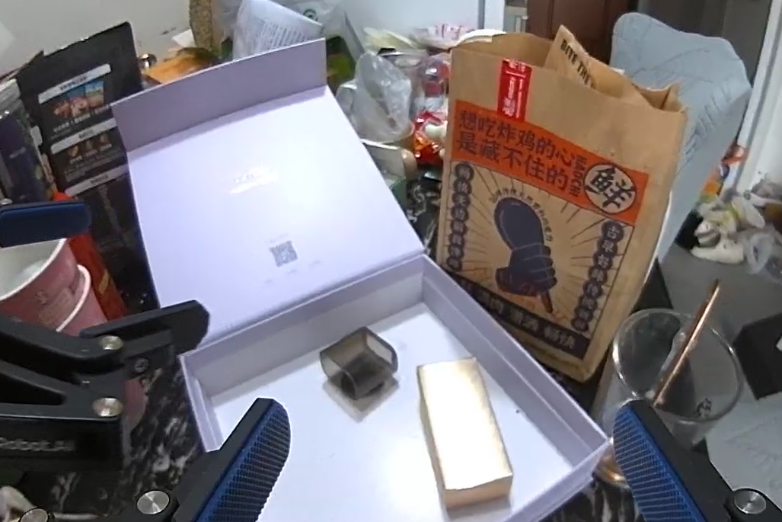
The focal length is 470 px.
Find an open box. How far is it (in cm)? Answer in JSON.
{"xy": [320, 489], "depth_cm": 29.6}
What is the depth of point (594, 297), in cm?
31.8
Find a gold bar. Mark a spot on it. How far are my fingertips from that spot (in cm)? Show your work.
Where the fingertips would meet: at (456, 402), depth ≈ 12.9 cm
Gold bar: at (464, 433), depth ≈ 29.3 cm
Forward = object depth - fingertip depth = 29.3 - 12.9 = 16.4 cm
Right of the fingertips ≈ 0.6 cm
Down from the fingertips ≈ 6.8 cm
Distance = √(forward² + right² + down²) = √(16.4² + 0.6² + 6.8²) = 17.8 cm
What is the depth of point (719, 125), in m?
0.460
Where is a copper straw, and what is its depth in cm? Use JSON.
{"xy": [687, 347], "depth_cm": 27.9}
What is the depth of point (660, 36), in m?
0.684
